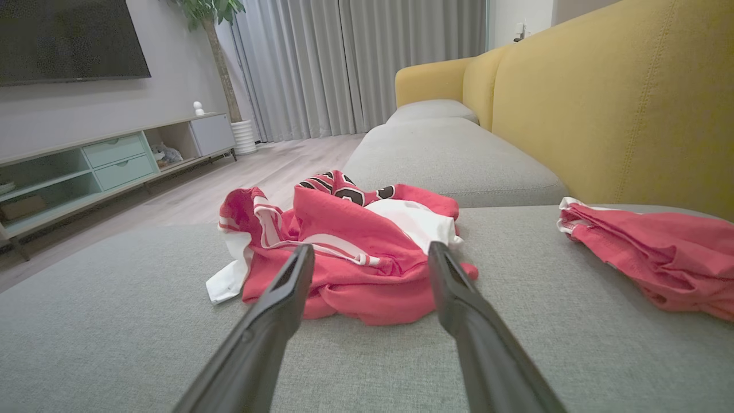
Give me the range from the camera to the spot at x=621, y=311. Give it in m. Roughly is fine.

0.22 m

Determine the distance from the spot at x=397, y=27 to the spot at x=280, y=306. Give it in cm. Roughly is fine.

380 cm

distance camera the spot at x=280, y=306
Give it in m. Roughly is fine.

0.08 m

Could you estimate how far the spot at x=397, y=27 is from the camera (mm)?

3103 mm

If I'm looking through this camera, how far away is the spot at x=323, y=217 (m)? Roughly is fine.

0.26 m

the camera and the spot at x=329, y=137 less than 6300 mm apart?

yep

